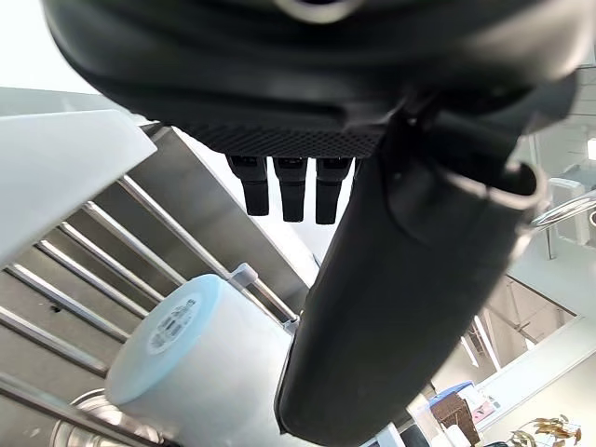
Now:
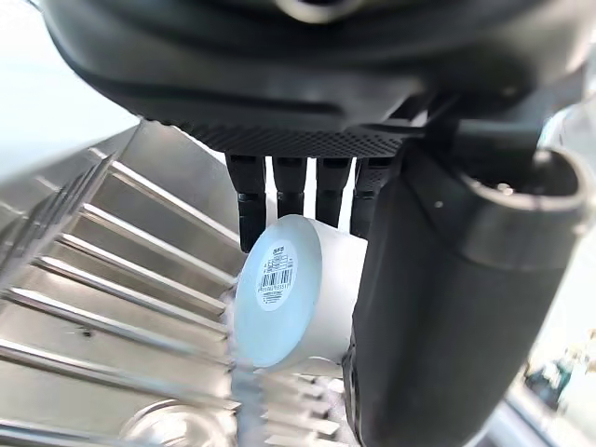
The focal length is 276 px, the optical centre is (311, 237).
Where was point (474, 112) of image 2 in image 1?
on the gripper
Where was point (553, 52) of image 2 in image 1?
on the gripper
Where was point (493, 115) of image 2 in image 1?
on the gripper
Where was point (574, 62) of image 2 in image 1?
on the gripper
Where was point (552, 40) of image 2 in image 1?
on the gripper
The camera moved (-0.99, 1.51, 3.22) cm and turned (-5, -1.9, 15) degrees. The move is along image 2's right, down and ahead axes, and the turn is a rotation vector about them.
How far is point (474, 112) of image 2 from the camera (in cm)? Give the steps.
Match in image 1: it moves with the camera, so can't triangulate
Depth by eye ~ 4.7 cm
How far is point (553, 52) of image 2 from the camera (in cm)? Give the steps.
Match in image 1: it moves with the camera, so can't triangulate
Depth by eye ~ 4.1 cm
